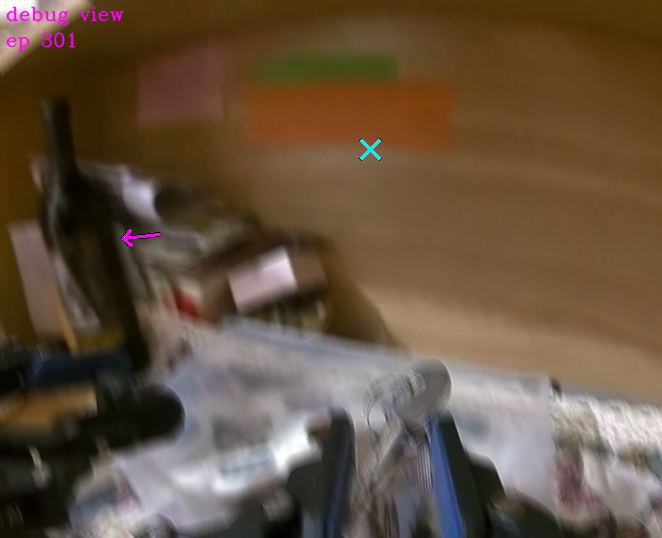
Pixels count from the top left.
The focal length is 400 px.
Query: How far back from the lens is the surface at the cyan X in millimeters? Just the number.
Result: 363
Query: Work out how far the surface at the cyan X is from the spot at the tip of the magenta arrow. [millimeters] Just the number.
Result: 246
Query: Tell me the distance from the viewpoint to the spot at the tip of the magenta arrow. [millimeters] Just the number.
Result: 351
